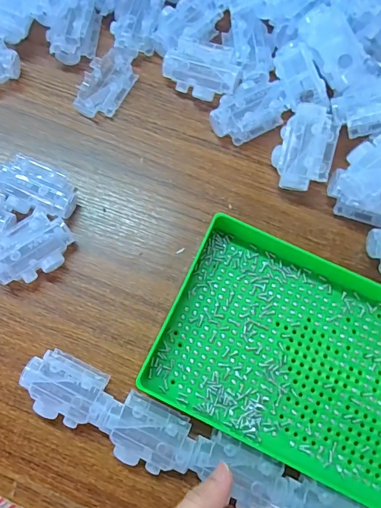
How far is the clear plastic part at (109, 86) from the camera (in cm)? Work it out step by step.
Endpoints: (123, 48), (89, 118)
Actual size: about 7.5 cm
Apparent size = sqrt((123 - 89)^2 + (118 - 48)^2) = 78 px
Focal length: about 400 px
Distance = focal length * actual size / apparent size = 400 * 7.5 / 78 = 38.5 cm
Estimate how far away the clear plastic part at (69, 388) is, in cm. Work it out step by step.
Endpoints: (23, 368), (94, 404)
Actual size: about 6.1 cm
Apparent size = sqrt((94 - 23)^2 + (404 - 368)^2) = 80 px
Distance = focal length * actual size / apparent size = 400 * 6.1 / 80 = 30.5 cm
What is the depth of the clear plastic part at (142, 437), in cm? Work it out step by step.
Endpoints: (107, 417), (191, 459)
Actual size: about 7.1 cm
Apparent size = sqrt((191 - 107)^2 + (459 - 417)^2) = 94 px
Distance = focal length * actual size / apparent size = 400 * 7.1 / 94 = 30.2 cm
